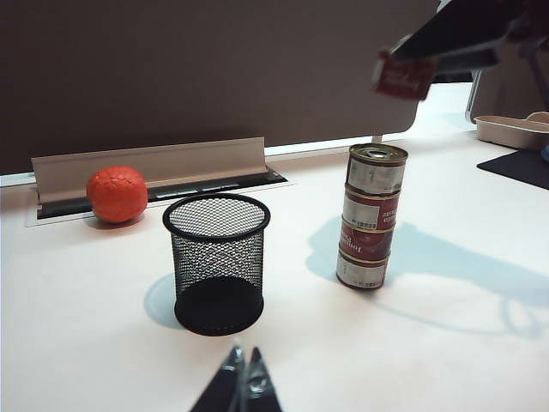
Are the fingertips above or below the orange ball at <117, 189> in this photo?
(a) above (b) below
b
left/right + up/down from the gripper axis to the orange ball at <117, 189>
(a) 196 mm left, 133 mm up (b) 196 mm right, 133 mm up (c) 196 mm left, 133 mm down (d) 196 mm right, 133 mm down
c
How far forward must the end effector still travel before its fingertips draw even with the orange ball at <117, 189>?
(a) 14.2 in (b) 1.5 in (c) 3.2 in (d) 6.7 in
a
